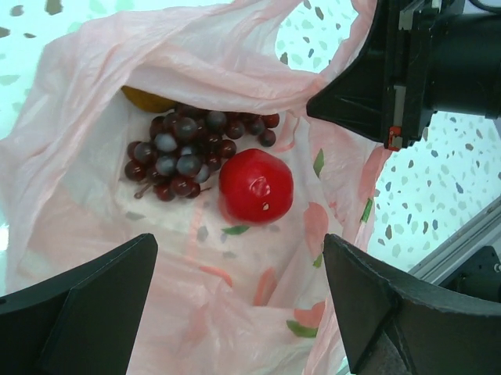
Report the depth value at the dark red round fruit located at (256,183).
1: 565 mm 2: 276 mm

2

Judging by the image, how wide do you think the dark red round fruit located at (256,183) is?
1: 71 mm 2: 39 mm 3: 21 mm 4: 128 mm

1

What's the camera's distance to the plastic bag?
1: 325 mm 2: 1307 mm 3: 162 mm 4: 652 mm

1

